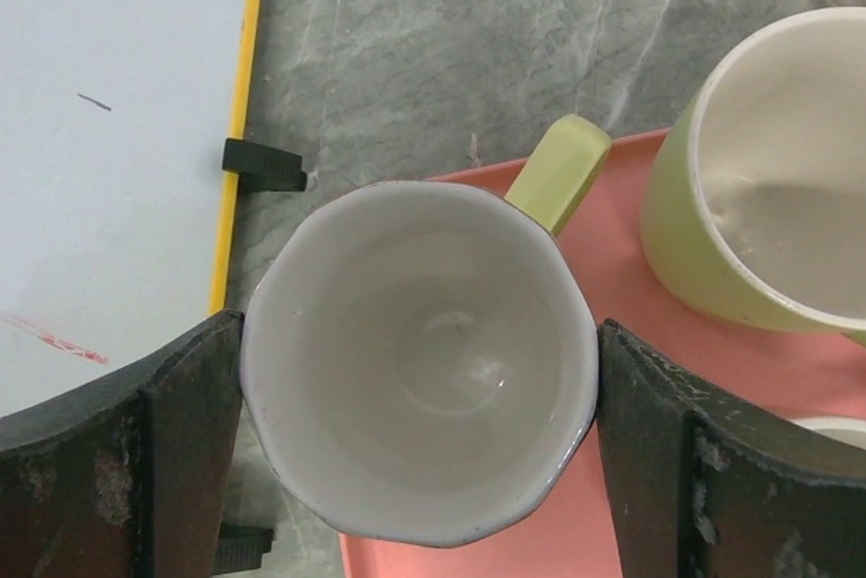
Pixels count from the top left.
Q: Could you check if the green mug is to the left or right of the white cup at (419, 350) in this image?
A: right
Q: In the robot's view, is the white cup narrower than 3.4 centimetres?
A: nope
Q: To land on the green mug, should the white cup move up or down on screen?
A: up
